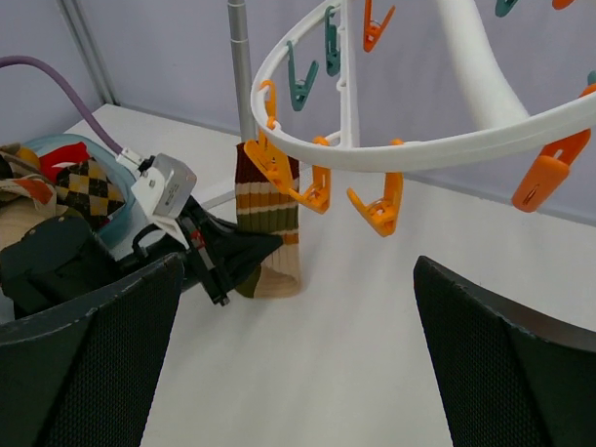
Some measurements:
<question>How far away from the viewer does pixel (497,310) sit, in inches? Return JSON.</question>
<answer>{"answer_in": 3.6}</answer>
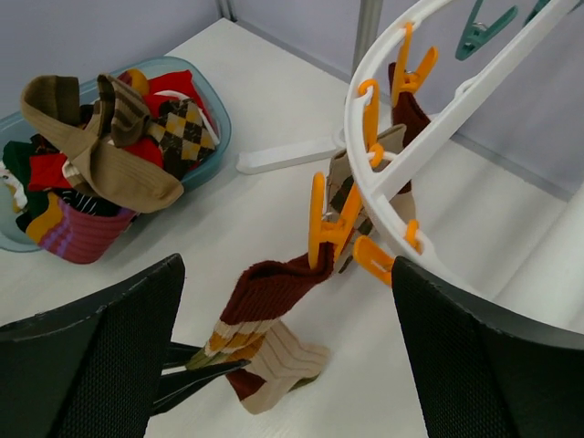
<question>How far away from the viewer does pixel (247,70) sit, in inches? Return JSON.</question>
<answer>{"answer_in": 27.3}</answer>
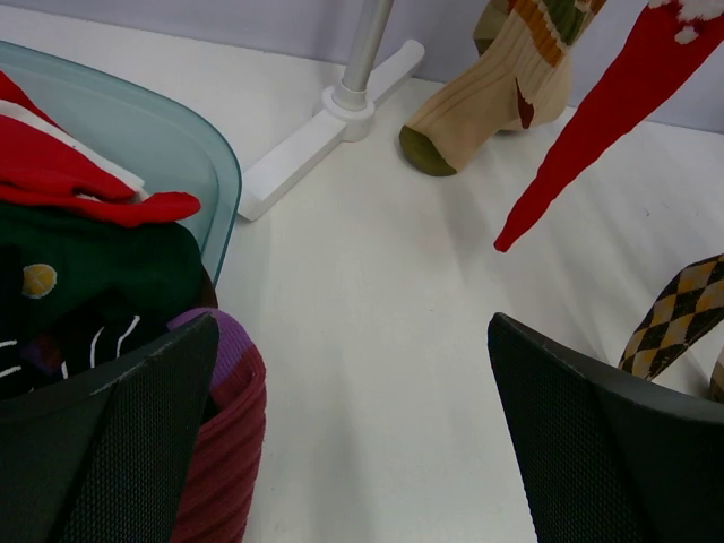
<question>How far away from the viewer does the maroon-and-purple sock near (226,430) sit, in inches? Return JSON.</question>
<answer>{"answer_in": 6.3}</answer>
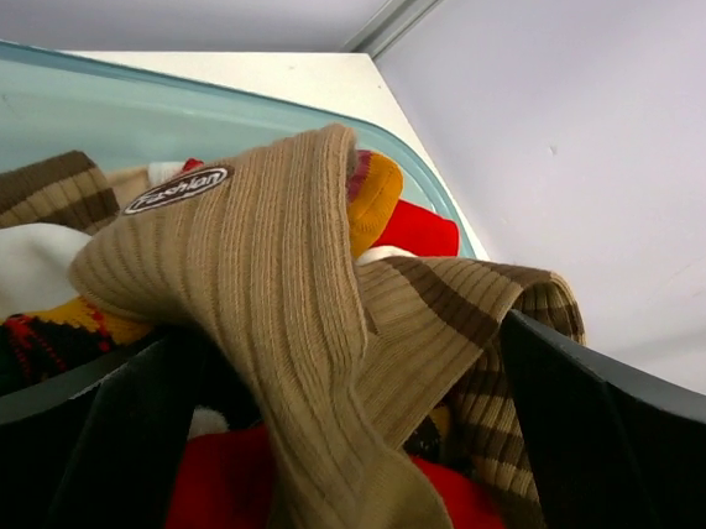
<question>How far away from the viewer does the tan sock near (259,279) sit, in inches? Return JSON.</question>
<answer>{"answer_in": 3.7}</answer>
